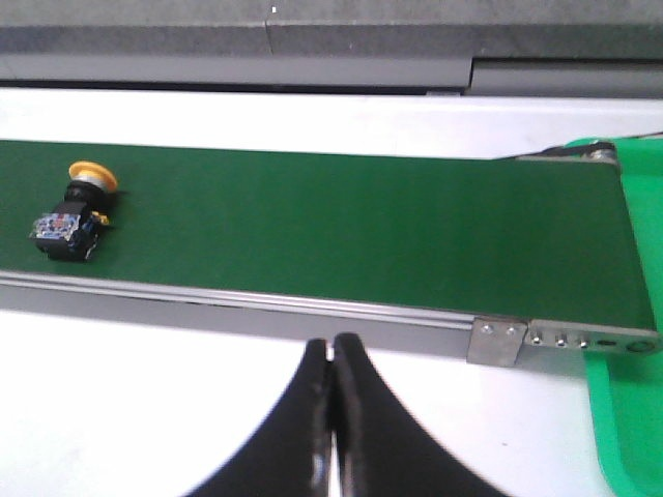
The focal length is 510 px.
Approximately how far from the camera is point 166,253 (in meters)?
0.398

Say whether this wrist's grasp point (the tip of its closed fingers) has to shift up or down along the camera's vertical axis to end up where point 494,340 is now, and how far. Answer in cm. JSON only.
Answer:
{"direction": "down", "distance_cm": 4.0}

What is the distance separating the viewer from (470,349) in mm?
369

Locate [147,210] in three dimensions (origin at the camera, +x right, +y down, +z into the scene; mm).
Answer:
(-151, -22, 428)

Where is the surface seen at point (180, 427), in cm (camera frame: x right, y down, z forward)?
(-11.0, 14.3, 38.4)

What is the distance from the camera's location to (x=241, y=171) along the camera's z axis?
0.446 meters

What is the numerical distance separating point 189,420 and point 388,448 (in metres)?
0.354

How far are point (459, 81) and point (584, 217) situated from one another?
0.262 m

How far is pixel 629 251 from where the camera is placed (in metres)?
0.358

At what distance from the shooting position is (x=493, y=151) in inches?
20.75

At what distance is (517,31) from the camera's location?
0.508 meters

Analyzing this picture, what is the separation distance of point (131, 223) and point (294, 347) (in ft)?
0.554

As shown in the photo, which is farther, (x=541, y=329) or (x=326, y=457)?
(x=541, y=329)

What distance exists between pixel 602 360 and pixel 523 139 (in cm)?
26.1

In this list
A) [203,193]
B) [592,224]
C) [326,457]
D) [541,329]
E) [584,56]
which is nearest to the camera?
[326,457]

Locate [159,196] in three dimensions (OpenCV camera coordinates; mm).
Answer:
(-144, -34, 437)

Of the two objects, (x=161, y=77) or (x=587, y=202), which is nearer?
(x=587, y=202)

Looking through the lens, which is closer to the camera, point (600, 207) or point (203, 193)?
point (600, 207)

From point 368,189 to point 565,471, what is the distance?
0.242 metres

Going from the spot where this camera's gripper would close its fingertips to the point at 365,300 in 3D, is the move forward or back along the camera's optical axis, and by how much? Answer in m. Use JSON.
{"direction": "forward", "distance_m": 0.238}

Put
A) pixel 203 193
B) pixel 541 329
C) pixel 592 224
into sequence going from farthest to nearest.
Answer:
pixel 203 193 → pixel 592 224 → pixel 541 329

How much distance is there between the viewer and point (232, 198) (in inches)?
16.83

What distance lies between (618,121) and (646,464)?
1.141 ft

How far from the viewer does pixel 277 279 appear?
14.69 inches

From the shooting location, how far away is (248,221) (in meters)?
0.411

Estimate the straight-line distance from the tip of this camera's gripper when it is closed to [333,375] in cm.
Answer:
2.5

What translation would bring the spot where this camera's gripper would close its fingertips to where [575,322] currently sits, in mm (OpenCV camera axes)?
(155, 23, 211)
